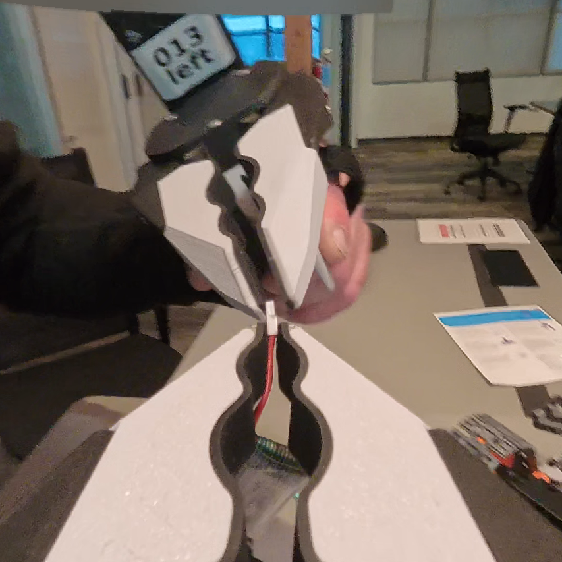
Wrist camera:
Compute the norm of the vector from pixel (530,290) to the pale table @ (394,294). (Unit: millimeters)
292 millimeters
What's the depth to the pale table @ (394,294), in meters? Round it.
1.19 meters
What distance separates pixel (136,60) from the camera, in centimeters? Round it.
26 centimeters
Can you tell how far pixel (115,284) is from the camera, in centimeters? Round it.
41 centimeters
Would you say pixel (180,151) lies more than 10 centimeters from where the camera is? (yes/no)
yes
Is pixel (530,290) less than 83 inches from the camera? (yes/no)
yes
